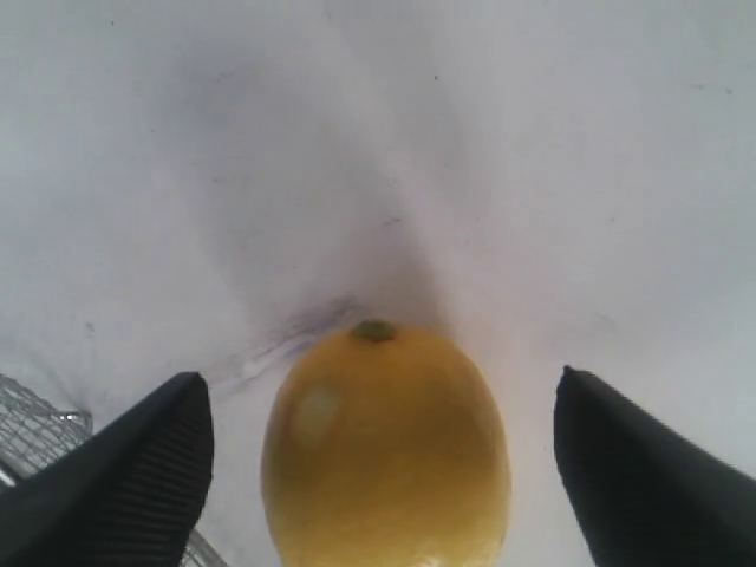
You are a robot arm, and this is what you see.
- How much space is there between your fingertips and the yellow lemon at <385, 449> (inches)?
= 0.5
